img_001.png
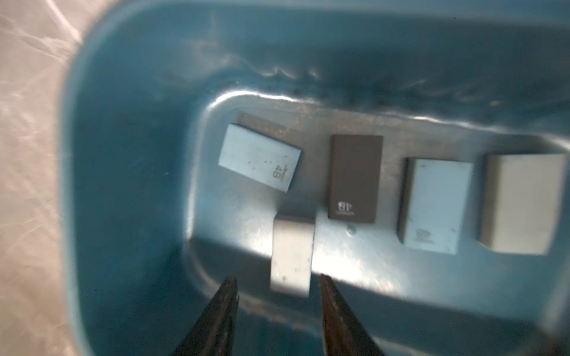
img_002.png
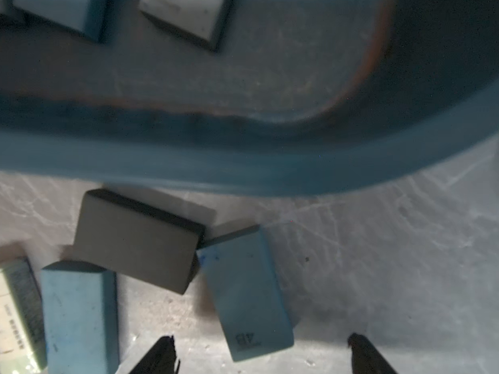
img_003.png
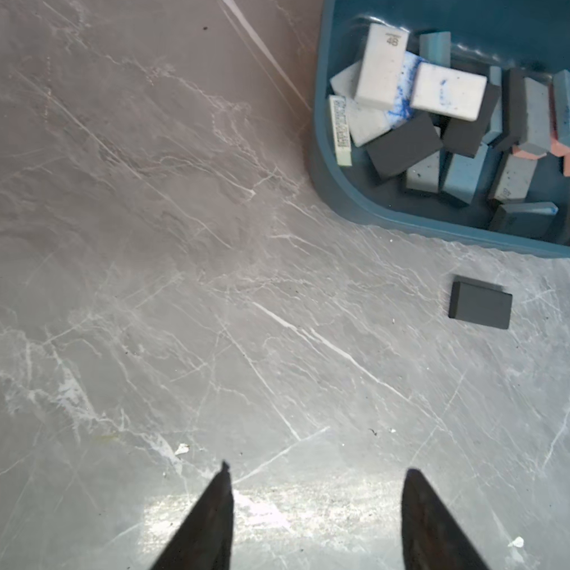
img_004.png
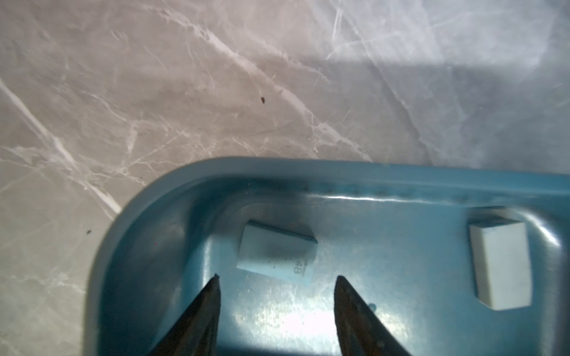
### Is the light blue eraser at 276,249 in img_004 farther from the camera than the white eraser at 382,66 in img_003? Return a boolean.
False

